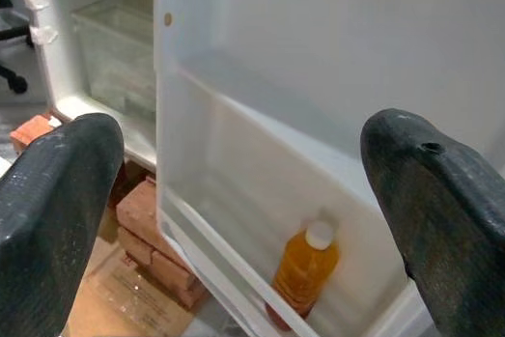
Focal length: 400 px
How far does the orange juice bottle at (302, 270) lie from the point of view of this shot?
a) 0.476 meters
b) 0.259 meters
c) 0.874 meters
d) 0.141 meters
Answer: a
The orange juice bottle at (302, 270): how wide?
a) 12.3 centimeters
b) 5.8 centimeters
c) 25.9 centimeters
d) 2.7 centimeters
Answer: b
